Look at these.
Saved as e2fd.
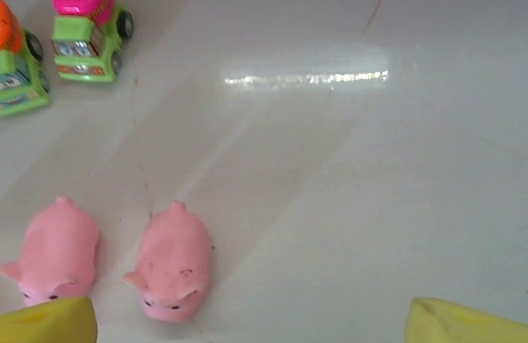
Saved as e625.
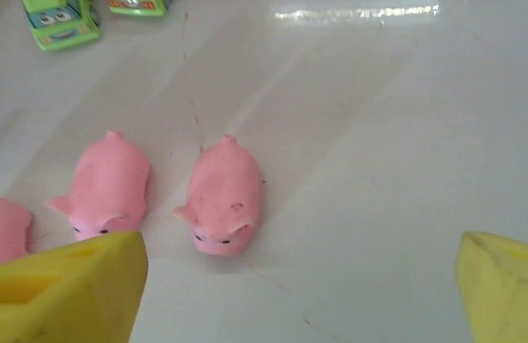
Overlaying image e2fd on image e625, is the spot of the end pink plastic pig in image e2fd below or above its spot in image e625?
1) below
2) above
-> 1) below
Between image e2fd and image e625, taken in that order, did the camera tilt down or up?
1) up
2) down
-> 2) down
